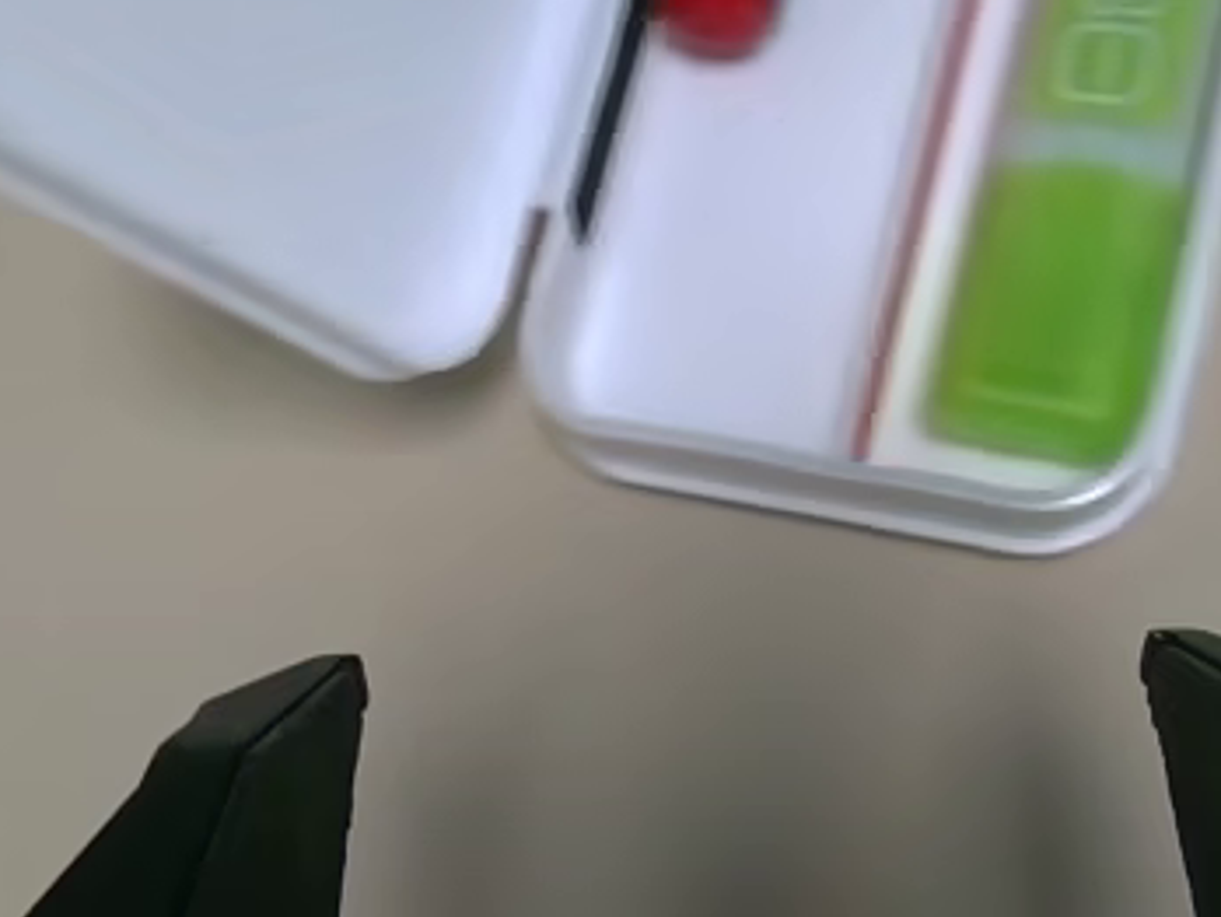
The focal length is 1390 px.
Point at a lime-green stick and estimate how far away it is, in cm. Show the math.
Position in the image: (1054, 330)
Edge pixels: (1012, 95), (1199, 143)
Span in the image = √((1199 - 1012)² + (143 - 95)²) = 193 px
True span ≈ 2.6 cm
Distance from the camera = focal length × true span / span in the image = 1390 × 2.6 / 193 = 18.7 cm
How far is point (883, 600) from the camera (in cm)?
17.9
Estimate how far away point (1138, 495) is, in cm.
17.6
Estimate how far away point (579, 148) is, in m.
0.194
